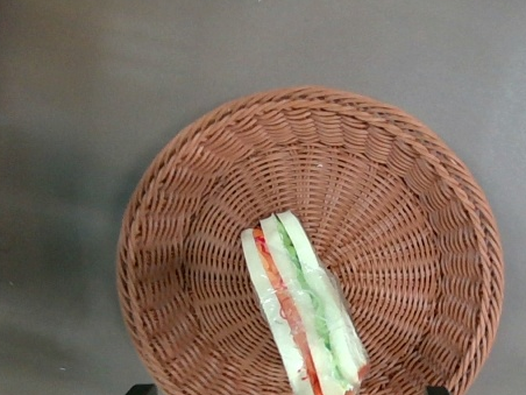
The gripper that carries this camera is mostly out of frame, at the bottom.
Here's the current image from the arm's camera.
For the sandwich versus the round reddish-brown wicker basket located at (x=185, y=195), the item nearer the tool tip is the sandwich.
